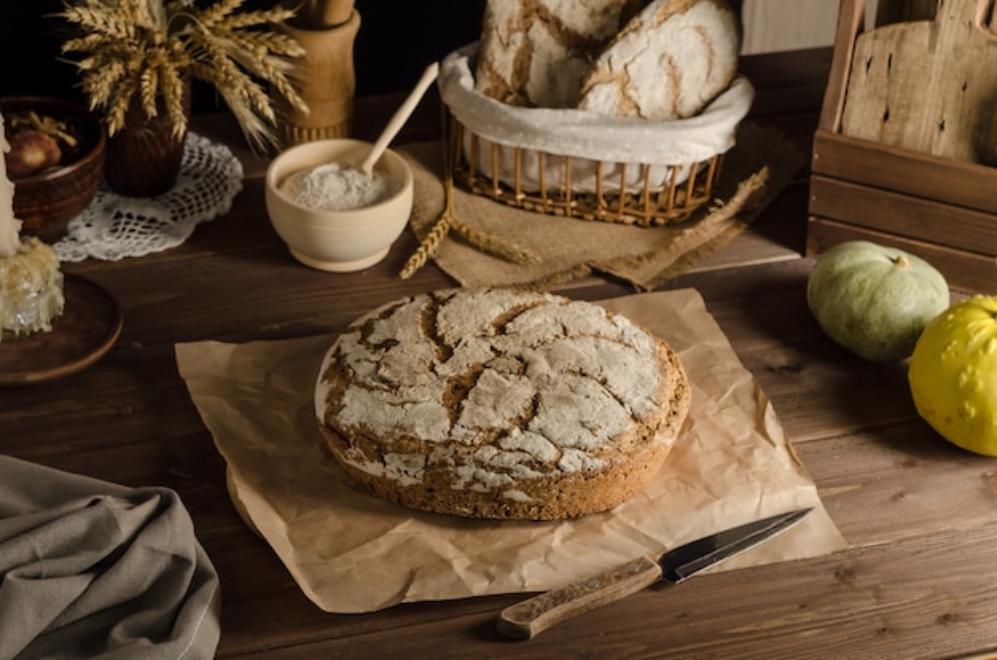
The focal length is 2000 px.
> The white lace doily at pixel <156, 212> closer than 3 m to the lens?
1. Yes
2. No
1. Yes
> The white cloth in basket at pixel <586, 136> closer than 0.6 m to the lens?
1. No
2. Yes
1. No
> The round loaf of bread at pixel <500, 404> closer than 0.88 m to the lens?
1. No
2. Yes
1. No
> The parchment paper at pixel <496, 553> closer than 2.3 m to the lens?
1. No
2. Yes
2. Yes
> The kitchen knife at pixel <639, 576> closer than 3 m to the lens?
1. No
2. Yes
2. Yes
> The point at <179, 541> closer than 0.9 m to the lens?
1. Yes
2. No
2. No
